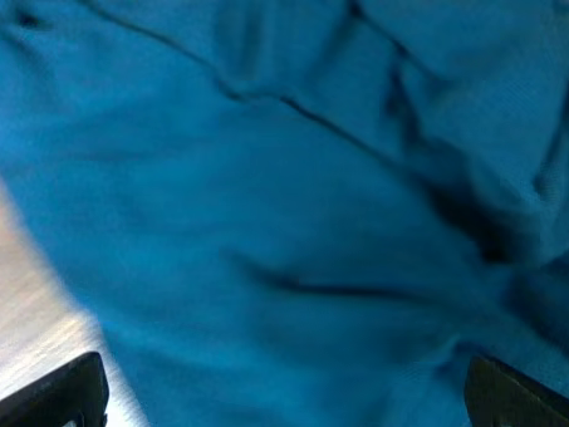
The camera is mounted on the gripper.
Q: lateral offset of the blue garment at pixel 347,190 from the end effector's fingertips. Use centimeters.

right: 2.0

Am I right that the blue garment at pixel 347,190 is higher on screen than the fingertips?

yes

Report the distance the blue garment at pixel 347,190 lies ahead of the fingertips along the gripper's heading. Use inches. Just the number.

3.1

